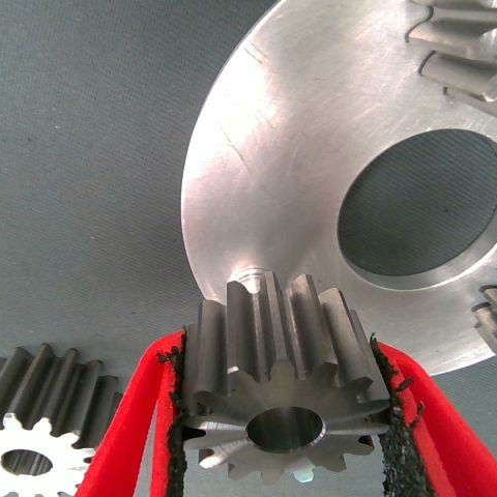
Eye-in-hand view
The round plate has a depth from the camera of 96 millimeters.
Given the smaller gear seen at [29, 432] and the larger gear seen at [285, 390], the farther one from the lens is the smaller gear.
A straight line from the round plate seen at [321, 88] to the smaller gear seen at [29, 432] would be 131 millimeters long.
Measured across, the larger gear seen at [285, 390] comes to 39 millimeters.
